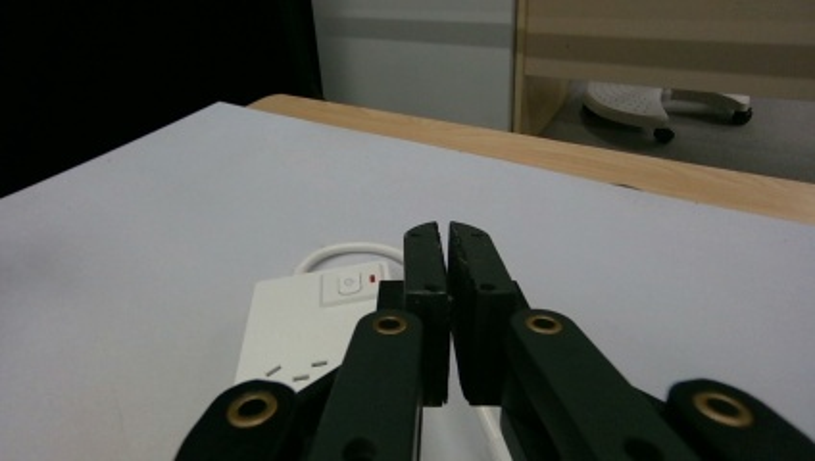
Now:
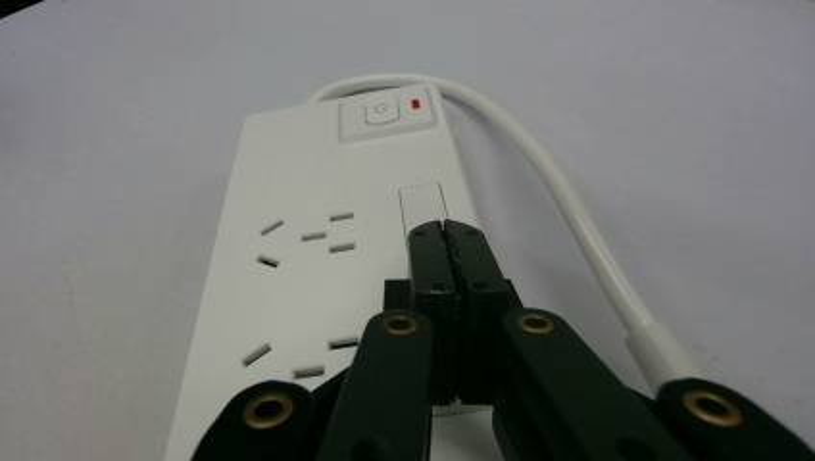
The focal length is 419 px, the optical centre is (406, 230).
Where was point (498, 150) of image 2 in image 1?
hidden
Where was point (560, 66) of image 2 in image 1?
hidden
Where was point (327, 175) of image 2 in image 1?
[311, 332]
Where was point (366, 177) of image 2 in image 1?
[336, 334]
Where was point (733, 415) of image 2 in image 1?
on the gripper
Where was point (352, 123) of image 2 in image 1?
[329, 292]
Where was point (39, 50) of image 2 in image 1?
[87, 206]
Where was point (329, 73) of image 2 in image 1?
[315, 237]
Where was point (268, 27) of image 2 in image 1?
[269, 194]
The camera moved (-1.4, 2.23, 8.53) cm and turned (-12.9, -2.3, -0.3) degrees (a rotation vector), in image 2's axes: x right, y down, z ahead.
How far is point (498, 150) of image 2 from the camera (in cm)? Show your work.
Same point in image 1: hidden, so can't triangulate
Depth ≈ 18.1 cm
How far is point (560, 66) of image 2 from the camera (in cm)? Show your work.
Same point in image 1: hidden, so can't triangulate
Depth ≈ 21.8 cm
